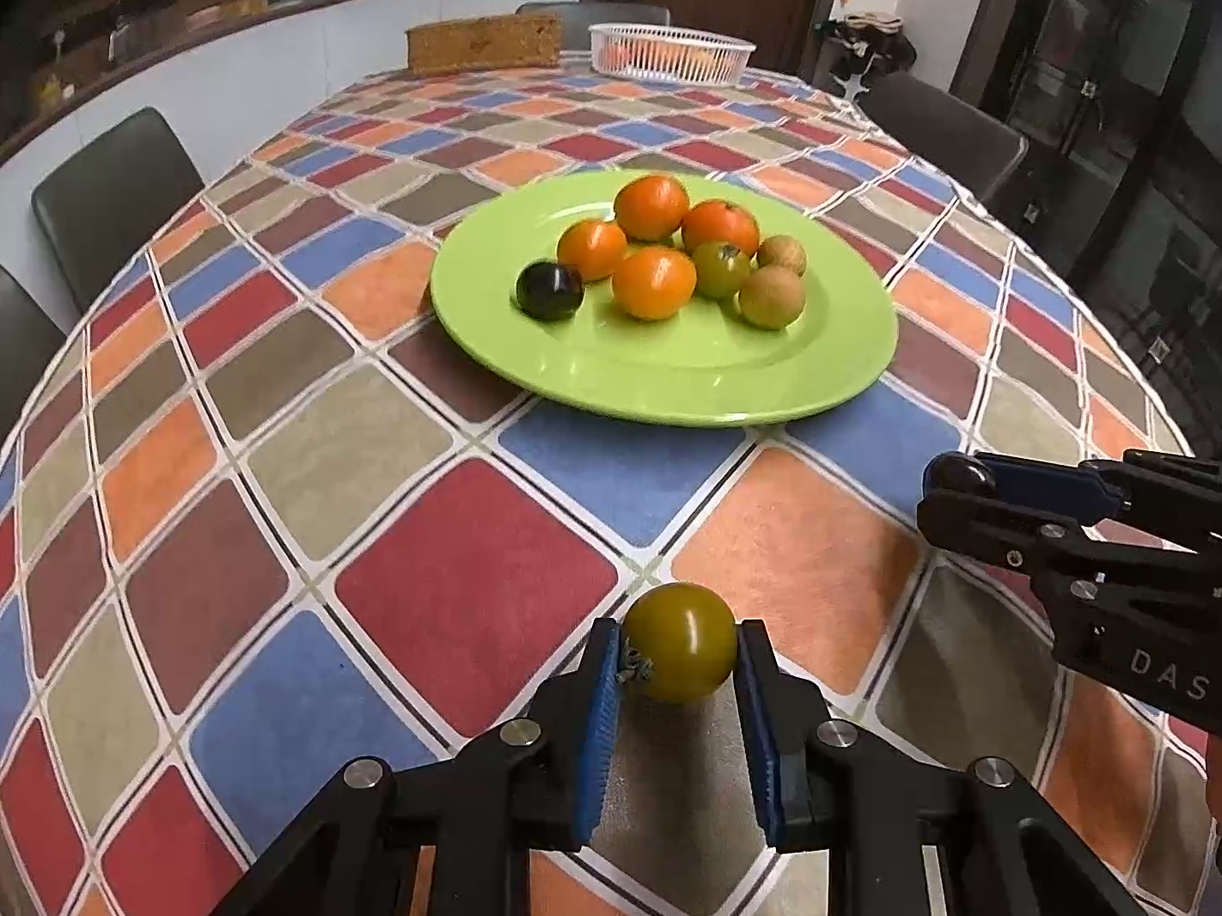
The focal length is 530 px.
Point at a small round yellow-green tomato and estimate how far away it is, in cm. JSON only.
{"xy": [681, 628], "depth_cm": 10.9}
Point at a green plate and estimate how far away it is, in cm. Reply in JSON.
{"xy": [694, 368], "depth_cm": 20.6}
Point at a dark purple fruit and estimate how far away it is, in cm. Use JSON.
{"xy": [546, 287], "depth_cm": 19.5}
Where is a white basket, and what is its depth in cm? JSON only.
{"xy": [662, 54], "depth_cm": 56.8}
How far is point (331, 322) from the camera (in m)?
0.204
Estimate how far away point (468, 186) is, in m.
0.299
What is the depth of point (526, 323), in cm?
19.8
